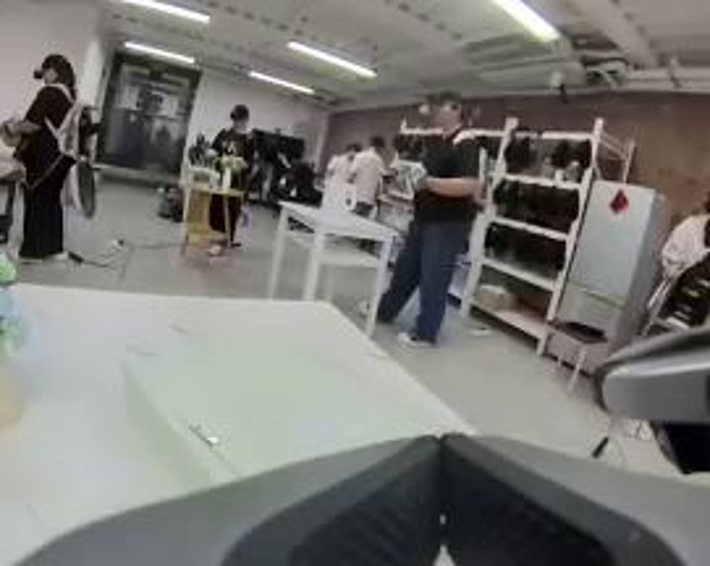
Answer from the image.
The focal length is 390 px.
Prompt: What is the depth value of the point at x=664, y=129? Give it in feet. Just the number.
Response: 8.5

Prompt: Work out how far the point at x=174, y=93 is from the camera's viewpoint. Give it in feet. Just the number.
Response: 18.4

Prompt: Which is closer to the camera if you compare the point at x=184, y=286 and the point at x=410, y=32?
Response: point at x=184, y=286

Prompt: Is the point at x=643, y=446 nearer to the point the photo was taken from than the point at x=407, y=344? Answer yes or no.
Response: yes

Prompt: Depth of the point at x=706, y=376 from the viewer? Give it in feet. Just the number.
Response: 0.4

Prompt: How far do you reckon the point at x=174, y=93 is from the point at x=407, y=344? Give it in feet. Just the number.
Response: 17.8

